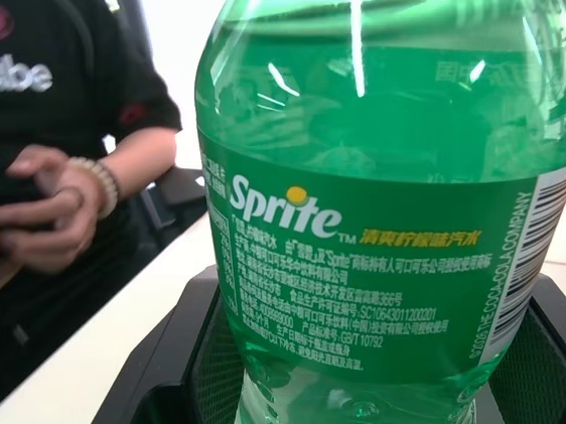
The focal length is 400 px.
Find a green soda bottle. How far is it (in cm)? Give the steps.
Position in the image: (345, 319)
Edges: (213, 226), (555, 226)
Apparent size = 555 − 213 = 342 px
Actual size ≈ 5.1 cm
Depth = focal length × actual size / apparent size = 400 × 5.1 / 342 = 6.0 cm
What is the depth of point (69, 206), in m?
0.400
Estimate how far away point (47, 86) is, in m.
0.595
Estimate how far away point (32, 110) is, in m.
0.583
